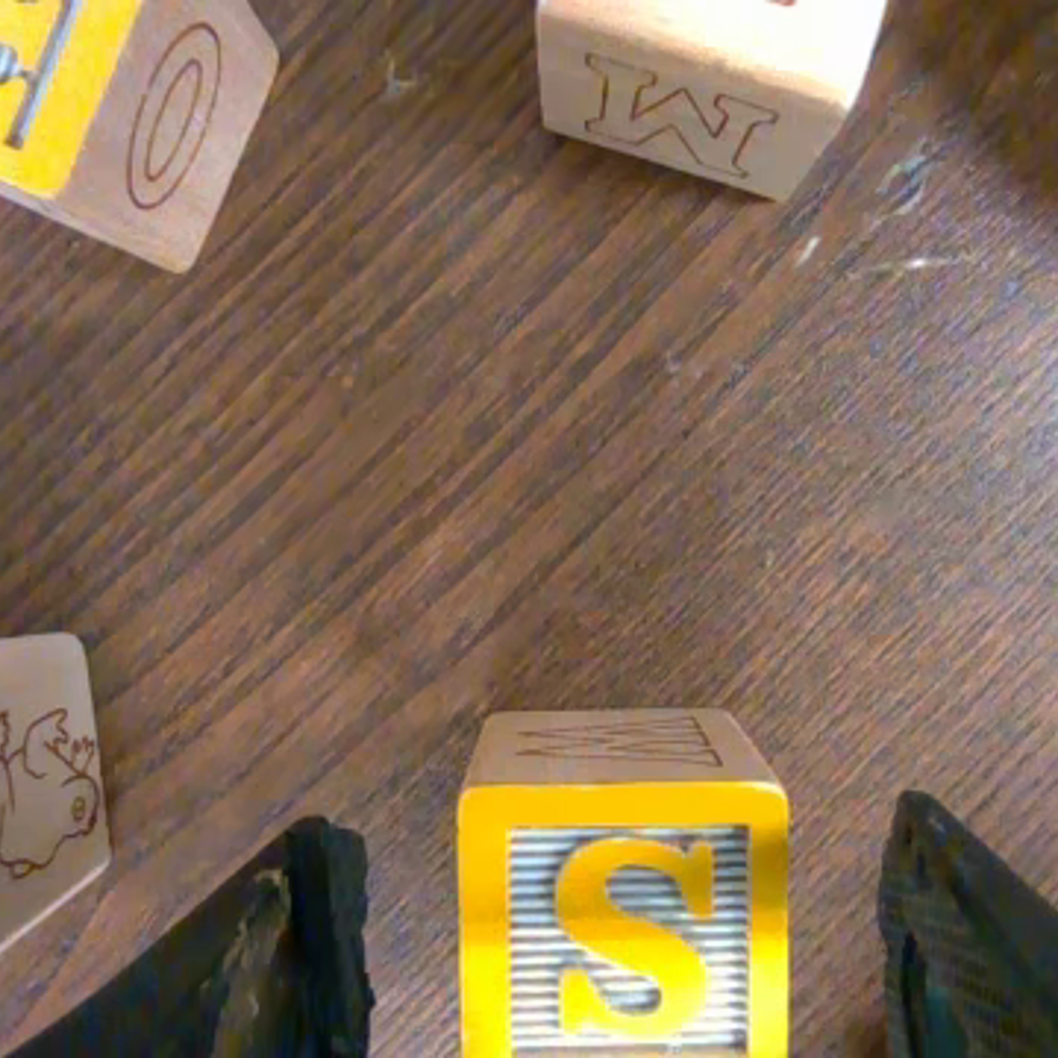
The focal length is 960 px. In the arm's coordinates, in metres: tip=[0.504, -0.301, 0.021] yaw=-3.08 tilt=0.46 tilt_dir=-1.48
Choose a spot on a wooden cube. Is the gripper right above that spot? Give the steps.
Wooden cube: at (624, 809)
Where the gripper would land: (578, 868)
Offset right in the picture ≈ 0.005 m
Offset up in the picture ≈ 0.009 m
Picture right, in the arm's axes = (cos(yaw), sin(yaw)) = (cos(-3.08), sin(-3.08)) = (-0.998, -0.062)
Picture up, in the arm's axes = (-sin(yaw), cos(yaw)) = (0.062, -0.998)
Move = offset right * picture right + offset up * picture up = 0.005 * (-0.998, -0.062) + 0.009 * (0.062, -0.998) = (-0.004, -0.009) m
New position = tip + move = (0.504, -0.301) + (-0.004, -0.009) = (0.500, -0.310) m
Length of the move = sqrt((-0.004)^2 + (-0.009)^2) = 0.010 m
Lined up (within 0.02 m)? 0.010 < 0.02, so yes
